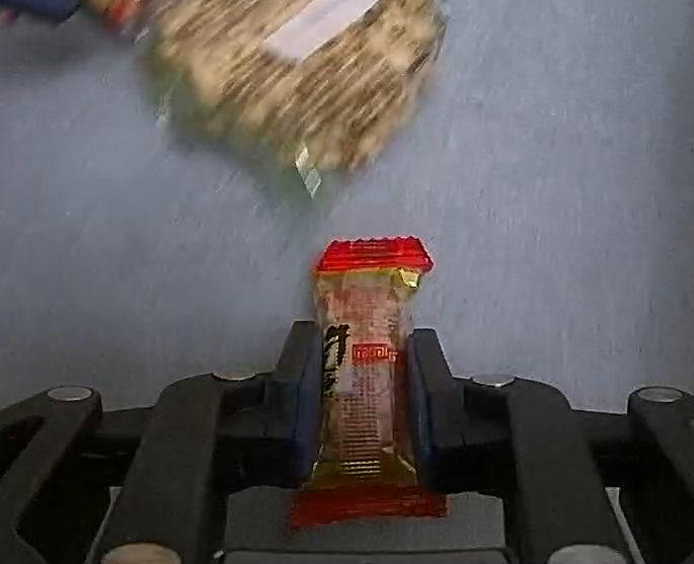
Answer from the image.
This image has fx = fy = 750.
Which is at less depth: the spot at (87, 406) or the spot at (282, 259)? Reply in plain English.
the spot at (87, 406)
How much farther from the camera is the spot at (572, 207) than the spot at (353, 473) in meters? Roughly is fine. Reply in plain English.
0.08 meters farther.
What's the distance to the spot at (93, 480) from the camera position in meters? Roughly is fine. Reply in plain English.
It's roughly 0.08 meters from the lens.
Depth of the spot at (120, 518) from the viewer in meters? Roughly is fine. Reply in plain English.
Around 0.07 meters.
